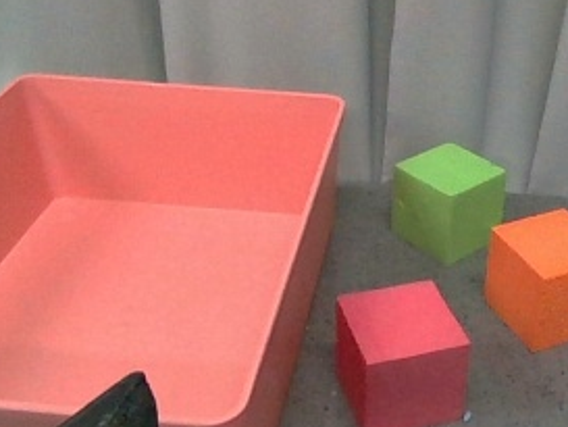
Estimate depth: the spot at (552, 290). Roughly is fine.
It's about 19 inches away.
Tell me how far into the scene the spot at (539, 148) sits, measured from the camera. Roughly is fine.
The depth is 26 inches.
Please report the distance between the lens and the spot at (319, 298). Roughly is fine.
23 inches from the camera.
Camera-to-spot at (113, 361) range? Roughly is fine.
Around 21 inches.
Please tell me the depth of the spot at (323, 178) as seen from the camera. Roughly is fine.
The depth is 21 inches.
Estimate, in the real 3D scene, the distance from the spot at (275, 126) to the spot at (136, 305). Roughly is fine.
It comes to 7 inches.
